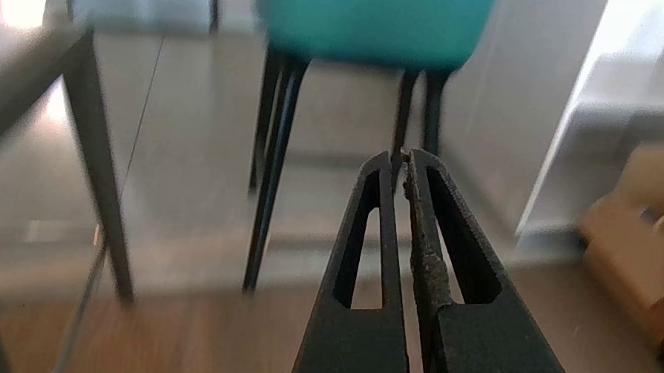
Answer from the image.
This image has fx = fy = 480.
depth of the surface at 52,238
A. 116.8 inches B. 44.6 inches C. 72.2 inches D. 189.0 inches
B. 44.6 inches
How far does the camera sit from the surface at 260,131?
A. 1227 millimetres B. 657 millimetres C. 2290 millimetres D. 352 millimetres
A. 1227 millimetres
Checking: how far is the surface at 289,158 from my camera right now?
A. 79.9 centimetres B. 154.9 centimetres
B. 154.9 centimetres
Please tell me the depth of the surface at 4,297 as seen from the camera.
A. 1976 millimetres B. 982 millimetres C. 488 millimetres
B. 982 millimetres
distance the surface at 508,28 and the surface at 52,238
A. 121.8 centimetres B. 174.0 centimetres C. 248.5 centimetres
A. 121.8 centimetres
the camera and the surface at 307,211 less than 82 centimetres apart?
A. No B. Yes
A. No
